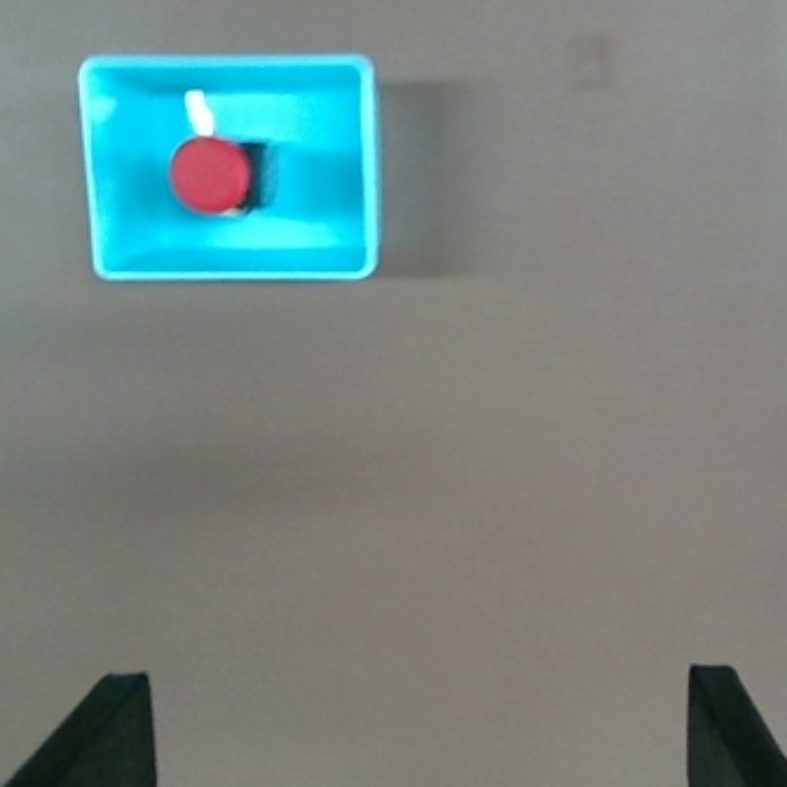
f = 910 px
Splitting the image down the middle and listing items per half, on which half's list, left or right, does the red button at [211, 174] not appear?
right
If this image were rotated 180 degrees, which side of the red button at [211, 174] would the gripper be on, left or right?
left
